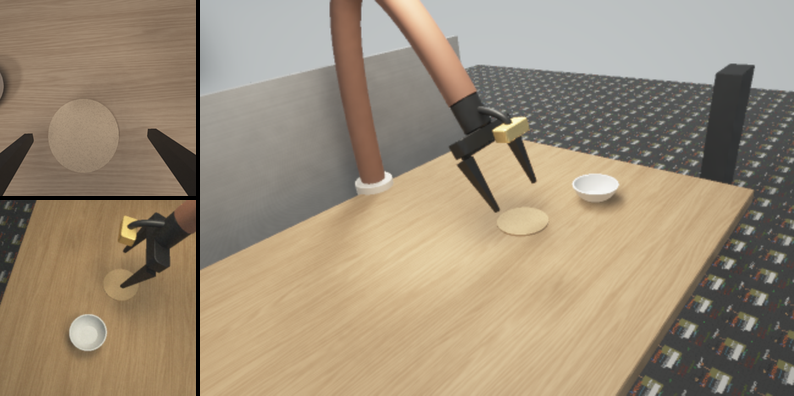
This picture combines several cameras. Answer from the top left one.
What's the depth of the point at 160,94 in this frame?
Options: 0.053 m | 0.101 m | 0.192 m | 0.028 m
Answer:
0.192 m
What is the direct line distance between the point at 136,122 and the coaster at 83,135?
Options: 0.079 m | 0.166 m
Answer:
0.079 m
Assess if the point at 164,170 is at a larger distance from the camera than the point at 147,75.
Options: No | Yes
Answer:
No
Camera-to-coaster at 83,135 range?
Options: 0.582 m | 0.097 m | 0.320 m | 0.176 m
Answer:
0.176 m
Depth of the point at 136,122 from the viewer?
Options: 0.028 m | 0.184 m | 0.098 m | 0.052 m
Answer:
0.184 m
